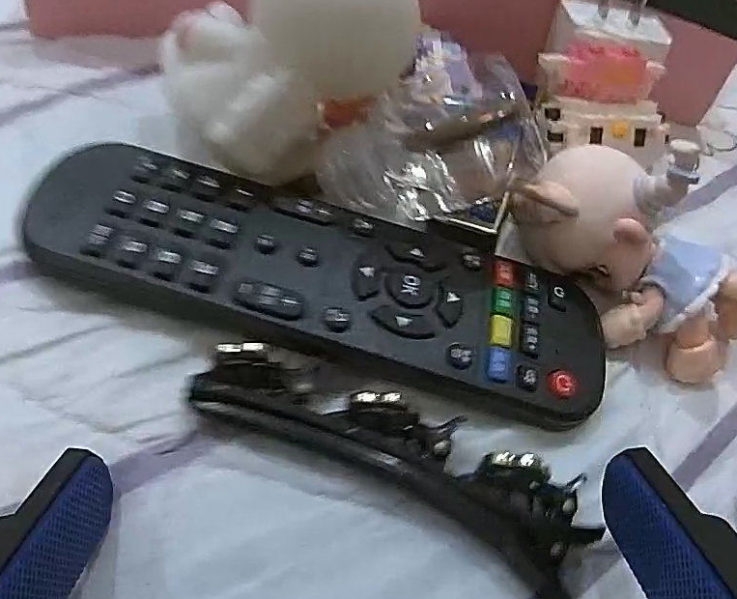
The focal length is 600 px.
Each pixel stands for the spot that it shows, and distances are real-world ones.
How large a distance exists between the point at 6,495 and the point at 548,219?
141 millimetres

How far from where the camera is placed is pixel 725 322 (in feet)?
0.468

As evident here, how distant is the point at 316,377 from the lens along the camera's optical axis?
129mm

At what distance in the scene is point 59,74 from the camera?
174 millimetres

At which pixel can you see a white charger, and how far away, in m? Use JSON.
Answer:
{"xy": [608, 32], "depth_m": 0.163}

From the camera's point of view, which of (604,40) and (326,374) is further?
(604,40)

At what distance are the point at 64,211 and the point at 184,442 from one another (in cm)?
6.3

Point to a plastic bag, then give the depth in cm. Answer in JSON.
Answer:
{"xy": [443, 128], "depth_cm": 14.6}

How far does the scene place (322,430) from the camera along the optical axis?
4.65 inches

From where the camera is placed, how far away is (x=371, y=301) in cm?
13.5

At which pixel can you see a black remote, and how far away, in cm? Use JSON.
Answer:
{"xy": [307, 278], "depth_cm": 13.4}

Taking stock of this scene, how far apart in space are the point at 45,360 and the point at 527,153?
0.127m

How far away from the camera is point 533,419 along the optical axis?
13.2 cm

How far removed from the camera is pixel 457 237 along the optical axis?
6.21 inches

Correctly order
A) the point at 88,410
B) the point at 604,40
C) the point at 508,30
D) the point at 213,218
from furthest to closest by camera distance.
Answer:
1. the point at 508,30
2. the point at 604,40
3. the point at 213,218
4. the point at 88,410

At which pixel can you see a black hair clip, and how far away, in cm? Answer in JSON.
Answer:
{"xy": [385, 429], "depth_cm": 12.1}

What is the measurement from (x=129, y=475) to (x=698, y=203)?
0.664 ft

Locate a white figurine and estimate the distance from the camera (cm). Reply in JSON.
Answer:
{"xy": [297, 51], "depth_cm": 13.2}

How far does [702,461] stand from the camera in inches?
5.30

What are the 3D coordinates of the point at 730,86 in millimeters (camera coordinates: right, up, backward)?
(194, 111, -260)

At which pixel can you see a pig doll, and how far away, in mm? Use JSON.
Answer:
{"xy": [632, 249], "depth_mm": 144}

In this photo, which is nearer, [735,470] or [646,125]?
[735,470]

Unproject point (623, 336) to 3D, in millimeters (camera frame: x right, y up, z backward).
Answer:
(68, -10, -148)
